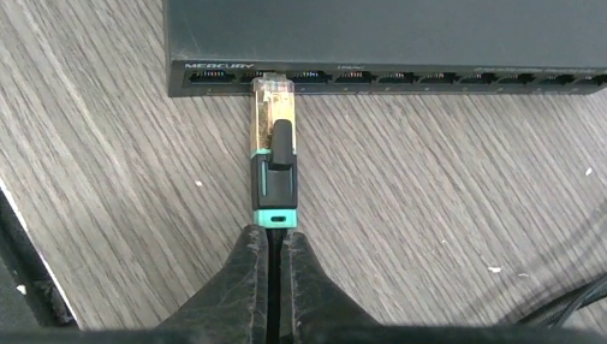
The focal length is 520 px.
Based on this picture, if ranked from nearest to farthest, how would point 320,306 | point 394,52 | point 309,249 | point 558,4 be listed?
point 320,306
point 309,249
point 394,52
point 558,4

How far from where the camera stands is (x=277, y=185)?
14.0cm

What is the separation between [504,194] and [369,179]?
5.0 cm

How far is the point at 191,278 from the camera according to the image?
0.144 m

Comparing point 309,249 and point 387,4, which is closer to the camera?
point 309,249

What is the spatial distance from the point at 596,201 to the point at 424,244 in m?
0.072

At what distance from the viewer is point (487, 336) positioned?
0.114 ft

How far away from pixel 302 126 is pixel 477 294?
7.8 centimetres

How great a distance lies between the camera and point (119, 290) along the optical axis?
138 mm

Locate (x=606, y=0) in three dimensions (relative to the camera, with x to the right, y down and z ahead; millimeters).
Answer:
(103, -58, 180)

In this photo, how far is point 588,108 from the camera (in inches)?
7.84

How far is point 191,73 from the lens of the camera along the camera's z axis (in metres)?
0.141

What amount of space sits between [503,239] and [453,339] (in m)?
0.152

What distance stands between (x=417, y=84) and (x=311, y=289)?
96 millimetres

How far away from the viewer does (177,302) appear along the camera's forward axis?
14.2cm

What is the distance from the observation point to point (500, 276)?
0.172 meters

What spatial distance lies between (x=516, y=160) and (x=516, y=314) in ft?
0.173

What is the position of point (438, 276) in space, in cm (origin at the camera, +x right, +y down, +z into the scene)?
(4.3, 3.3, 16.5)

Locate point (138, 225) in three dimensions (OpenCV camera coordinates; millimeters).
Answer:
(-46, 15, 144)

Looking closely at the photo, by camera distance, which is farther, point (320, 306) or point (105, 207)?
point (105, 207)

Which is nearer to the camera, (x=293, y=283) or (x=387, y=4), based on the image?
(x=293, y=283)

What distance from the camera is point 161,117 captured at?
0.153 metres

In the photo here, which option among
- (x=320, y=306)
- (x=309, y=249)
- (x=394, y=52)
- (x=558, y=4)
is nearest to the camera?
(x=320, y=306)
